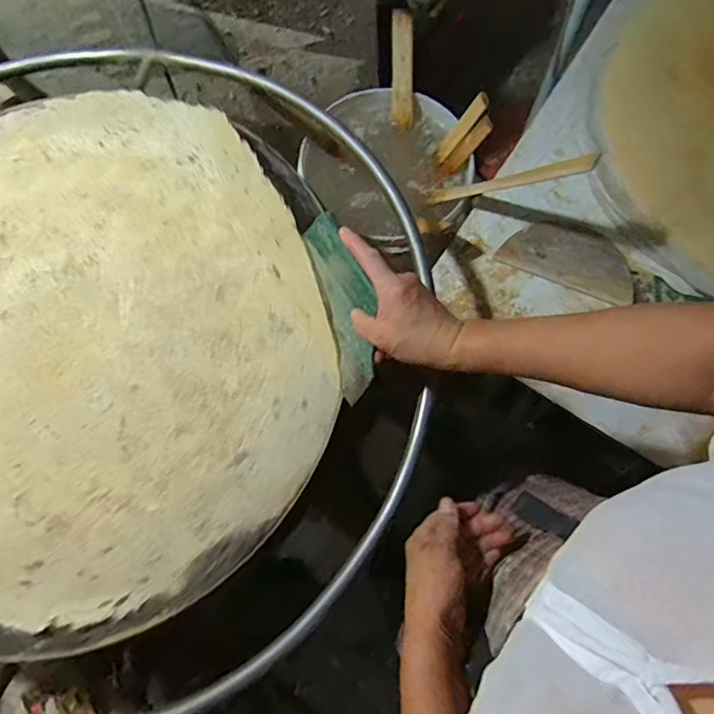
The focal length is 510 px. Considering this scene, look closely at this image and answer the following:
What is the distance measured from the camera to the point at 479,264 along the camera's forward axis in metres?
0.784

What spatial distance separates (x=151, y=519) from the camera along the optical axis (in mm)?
534

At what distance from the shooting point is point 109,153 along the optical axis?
0.637 m

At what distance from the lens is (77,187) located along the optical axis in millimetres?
629

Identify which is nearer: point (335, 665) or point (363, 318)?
point (363, 318)

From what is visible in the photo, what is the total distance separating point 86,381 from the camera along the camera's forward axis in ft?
1.853

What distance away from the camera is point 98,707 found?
0.692 meters

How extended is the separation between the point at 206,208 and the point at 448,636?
20.18 inches

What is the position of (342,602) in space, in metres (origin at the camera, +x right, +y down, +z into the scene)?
(-0.036, 0.616, 1.333)

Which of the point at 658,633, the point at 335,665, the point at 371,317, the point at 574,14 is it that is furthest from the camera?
the point at 335,665

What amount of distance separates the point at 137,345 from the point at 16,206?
24.8 centimetres

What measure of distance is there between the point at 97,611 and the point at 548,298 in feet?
2.256

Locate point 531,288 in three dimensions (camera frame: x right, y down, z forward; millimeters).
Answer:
(268, -107, 776)

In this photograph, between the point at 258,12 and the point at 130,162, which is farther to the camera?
the point at 258,12

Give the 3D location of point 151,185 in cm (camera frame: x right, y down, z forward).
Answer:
(-25.1, -21.0, 62.1)

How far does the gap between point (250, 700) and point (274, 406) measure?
969 mm

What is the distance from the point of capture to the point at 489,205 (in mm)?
817

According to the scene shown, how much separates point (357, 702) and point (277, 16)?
4.787 ft

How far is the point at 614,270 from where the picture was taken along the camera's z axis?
75.4 cm

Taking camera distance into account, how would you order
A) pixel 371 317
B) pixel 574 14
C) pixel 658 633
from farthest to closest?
1. pixel 574 14
2. pixel 371 317
3. pixel 658 633

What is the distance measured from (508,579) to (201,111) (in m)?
0.628

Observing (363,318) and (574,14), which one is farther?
(574,14)

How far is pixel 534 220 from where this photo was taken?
0.806 metres
